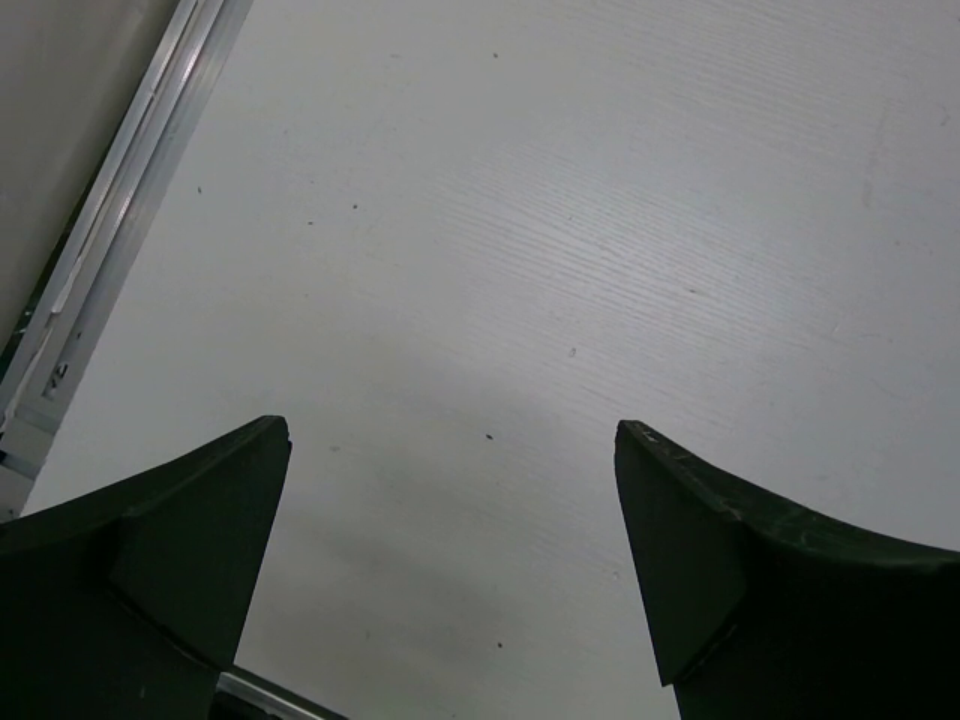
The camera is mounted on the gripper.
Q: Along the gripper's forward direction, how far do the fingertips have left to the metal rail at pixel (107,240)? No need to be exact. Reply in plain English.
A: The axial distance from the jaws to the metal rail at pixel (107,240) is 21 cm.
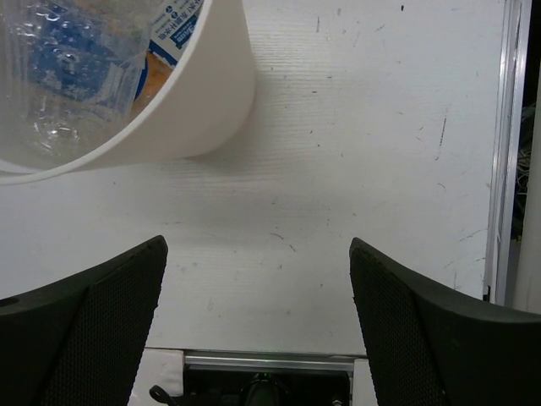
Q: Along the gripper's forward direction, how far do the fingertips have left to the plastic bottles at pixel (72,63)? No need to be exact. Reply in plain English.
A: The axial distance from the jaws to the plastic bottles at pixel (72,63) is 12 cm.
